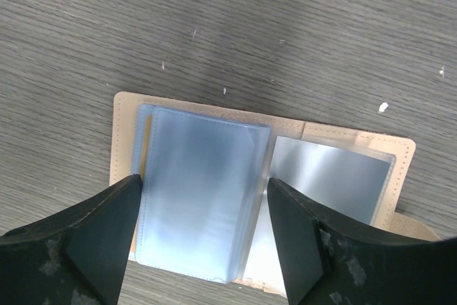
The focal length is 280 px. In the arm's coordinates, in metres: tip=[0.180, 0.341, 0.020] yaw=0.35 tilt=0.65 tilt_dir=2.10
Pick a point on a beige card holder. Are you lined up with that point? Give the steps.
Beige card holder: pixel (397, 146)
Spot straight below the gripper: (201, 184)
Gap right in the image ≈ 0.100 m
Gap up in the image ≈ 0.023 m
Image right, in the arm's axes = (cos(yaw), sin(yaw)) = (cos(0.35), sin(0.35)) = (0.939, 0.343)
Image up, in the arm's axes = (-sin(yaw), cos(yaw)) = (-0.343, 0.939)
Move = gap right × image right + gap up × image up = 0.100 × (0.939, 0.343) + 0.023 × (-0.343, 0.939) = (0.086, 0.056) m
Goal = tip + move = (0.180, 0.341) + (0.086, 0.056) = (0.266, 0.397) m
Length of the move = √(0.086² + 0.056²) = 0.103 m
Lined up (within 0.02 m)? 0.103 ≥ 0.02, so no
